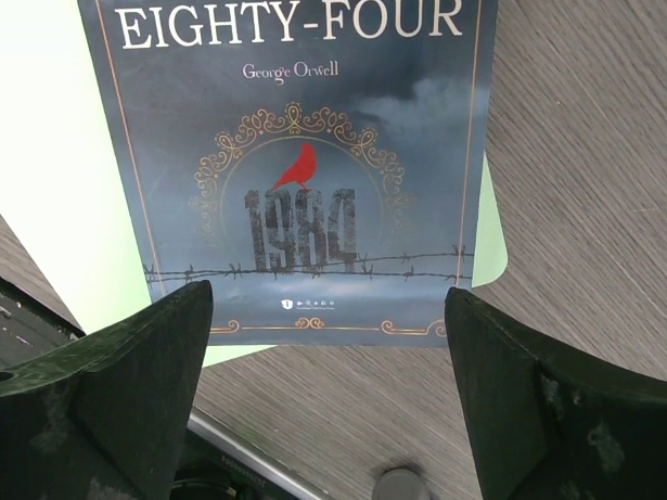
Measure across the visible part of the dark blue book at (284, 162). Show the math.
Physical span ≈ 14.5 cm
Edges: (118, 162), (484, 162)
Span in pixels = 484 − 118 = 366 px
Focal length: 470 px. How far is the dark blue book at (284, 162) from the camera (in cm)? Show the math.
Depth = focal length × physical span ÷ span in pixels = 470 × 14.5 ÷ 366 = 18.6 cm
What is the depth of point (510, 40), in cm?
18.9
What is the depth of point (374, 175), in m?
0.188
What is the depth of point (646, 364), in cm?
25.8
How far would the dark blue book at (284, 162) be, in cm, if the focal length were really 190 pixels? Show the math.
Depth = focal length × physical span ÷ span in pixels = 190 × 14.5 ÷ 366 = 7.5 cm
